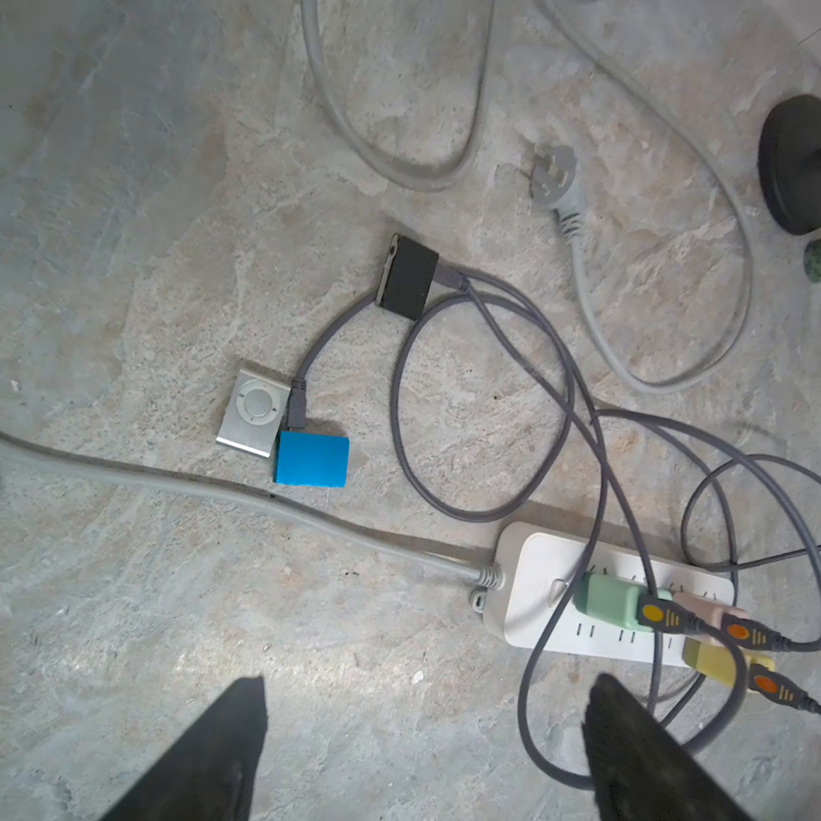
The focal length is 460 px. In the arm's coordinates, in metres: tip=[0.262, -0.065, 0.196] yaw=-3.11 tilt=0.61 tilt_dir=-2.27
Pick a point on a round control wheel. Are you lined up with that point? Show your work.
Round control wheel: pixel (260, 397)
Spot straight below the gripper: (290, 520)
Offset right in the picture ~ -0.016 m
Offset up in the picture ~ 0.064 m
Picture right, in the arm's axes = (cos(yaw), sin(yaw)) = (cos(-3.11), sin(-3.11)) = (-1.000, -0.032)
Picture up, in the arm's axes = (-sin(yaw), cos(yaw)) = (0.032, -1.000)
Move = offset right * picture right + offset up * picture up = -0.016 * (-1.000, -0.032) + 0.064 * (0.032, -1.000) = (0.018, -0.063) m
New position = tip + move = (0.262, -0.065) + (0.018, -0.063) = (0.280, -0.128) m
Distance to move = sqrt(0.018**2 + (-0.063)**2) = 0.066 m
Lined up (within 0.02 m)? 0.066 >= 0.02, so no
